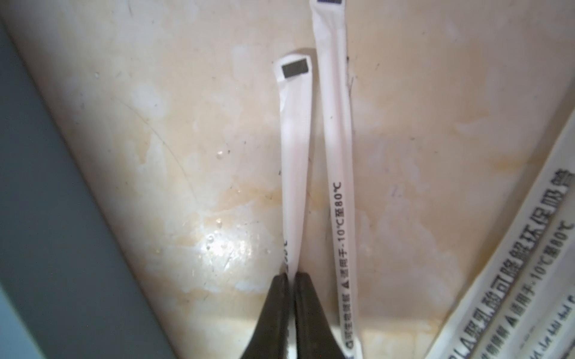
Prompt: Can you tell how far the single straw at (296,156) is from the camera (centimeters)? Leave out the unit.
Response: 9.2

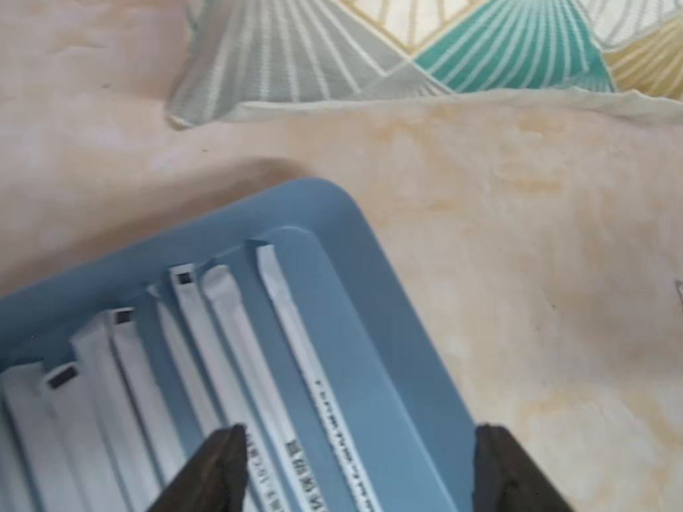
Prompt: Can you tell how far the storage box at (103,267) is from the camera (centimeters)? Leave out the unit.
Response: 17.7

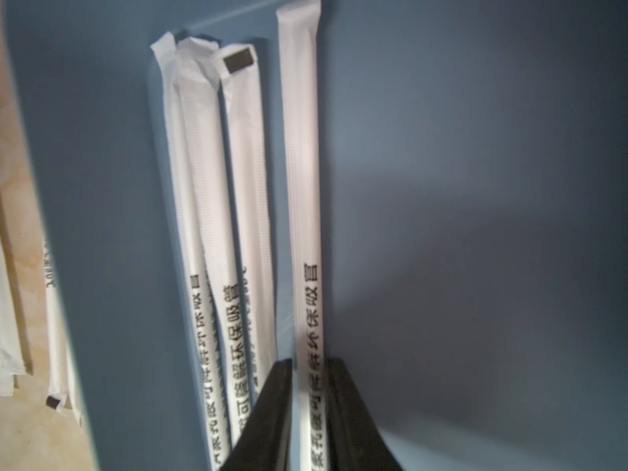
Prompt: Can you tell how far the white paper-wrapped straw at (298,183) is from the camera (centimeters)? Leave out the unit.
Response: 9.3

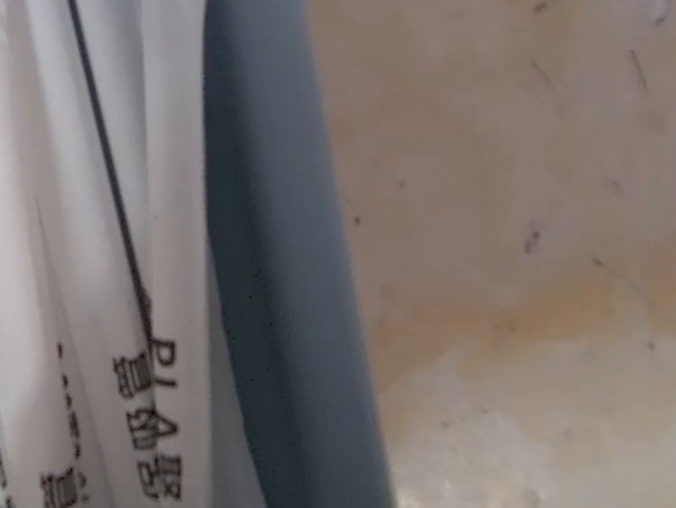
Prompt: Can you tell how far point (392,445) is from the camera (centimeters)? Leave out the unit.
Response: 12.7

